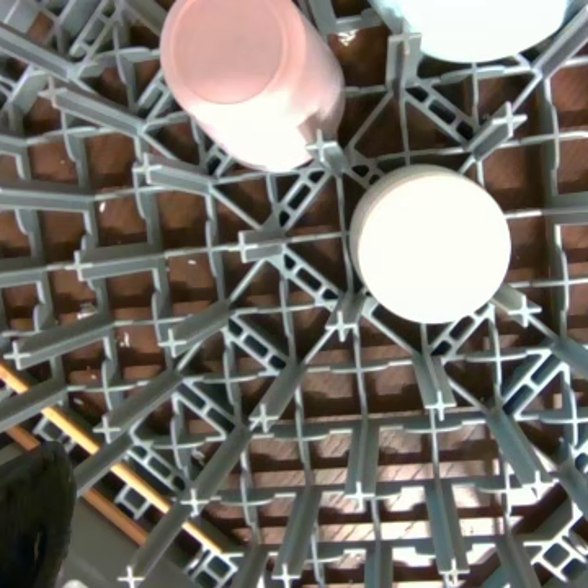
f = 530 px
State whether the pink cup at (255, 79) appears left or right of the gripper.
Left.
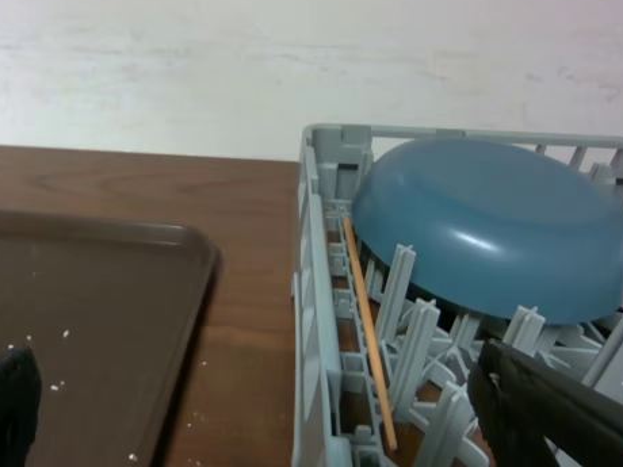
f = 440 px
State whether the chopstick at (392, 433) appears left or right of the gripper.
Right.
